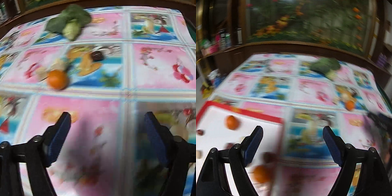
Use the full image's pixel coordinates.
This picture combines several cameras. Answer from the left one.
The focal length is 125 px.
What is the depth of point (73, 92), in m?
0.170
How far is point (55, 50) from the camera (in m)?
0.255
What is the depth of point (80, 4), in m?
0.902
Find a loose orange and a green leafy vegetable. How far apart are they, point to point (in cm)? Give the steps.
Loose orange: pixel (57, 79), depth: about 16.2 cm
Green leafy vegetable: pixel (71, 23), depth: about 26.3 cm
Gap in the image plane: about 13.5 cm
Depth gap = 26.3 - 16.2 = 10.1 cm
Total distance = sqrt(gap in the image plane^2 + depth gap^2) = sqrt(13.5^2 + 10.1^2) = 16.9 cm
